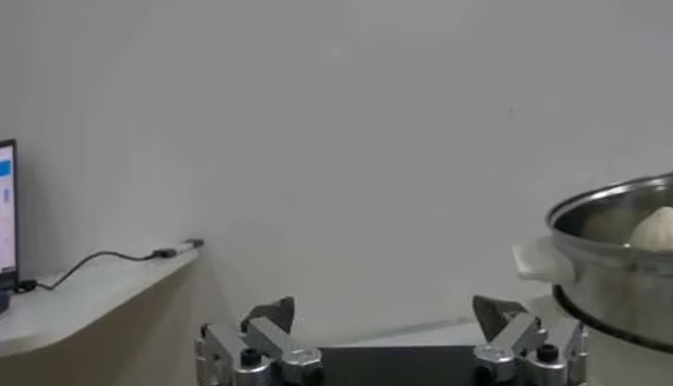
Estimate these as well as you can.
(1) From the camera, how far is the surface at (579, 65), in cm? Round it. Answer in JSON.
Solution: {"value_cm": 65}
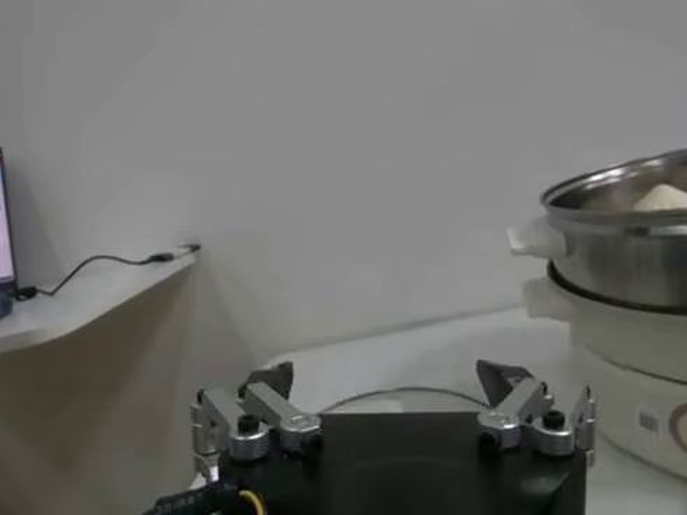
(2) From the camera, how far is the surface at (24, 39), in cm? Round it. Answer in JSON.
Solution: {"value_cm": 74}
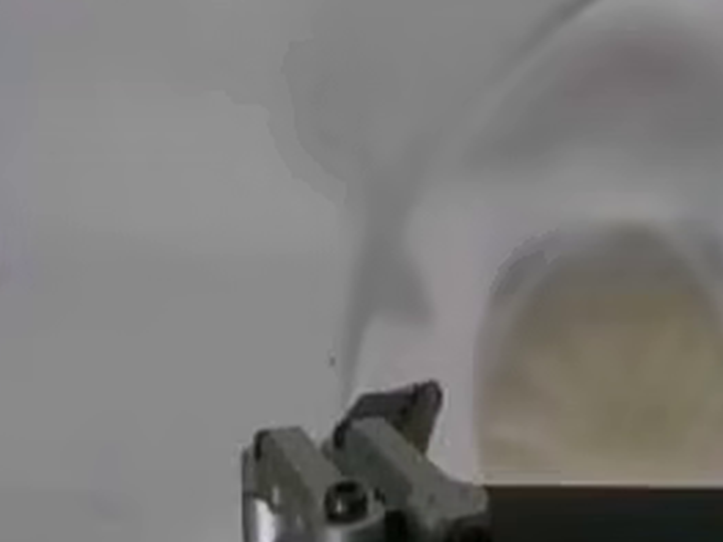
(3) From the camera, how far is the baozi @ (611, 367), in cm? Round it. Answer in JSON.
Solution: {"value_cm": 27}
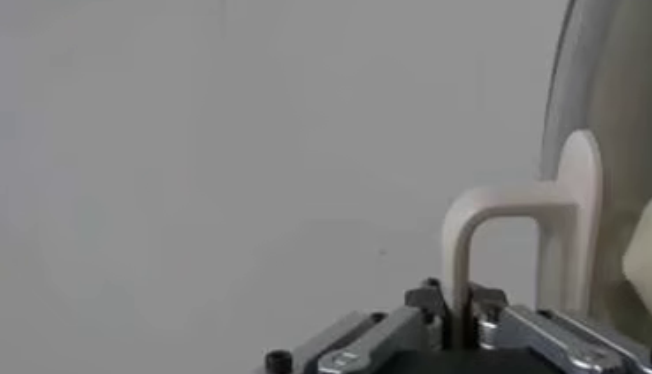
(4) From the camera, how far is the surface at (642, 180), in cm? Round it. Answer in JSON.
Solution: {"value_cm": 28}
